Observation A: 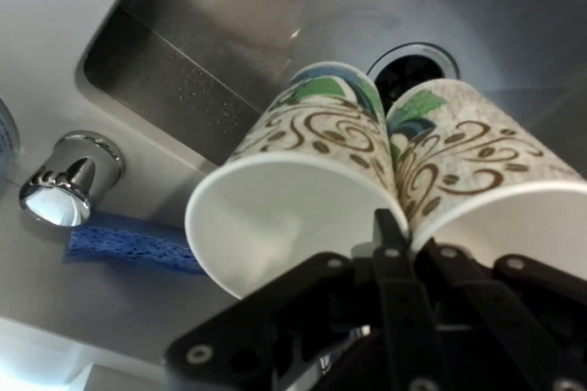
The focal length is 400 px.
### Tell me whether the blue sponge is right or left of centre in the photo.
Left

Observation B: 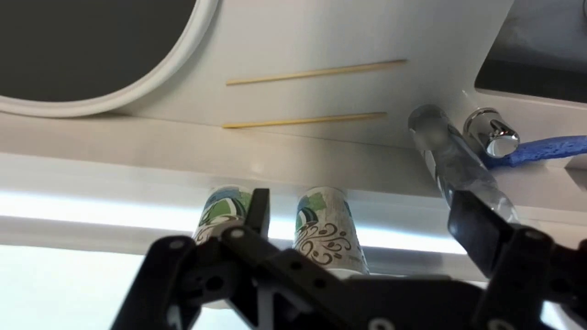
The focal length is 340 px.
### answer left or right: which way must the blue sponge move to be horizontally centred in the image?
Left

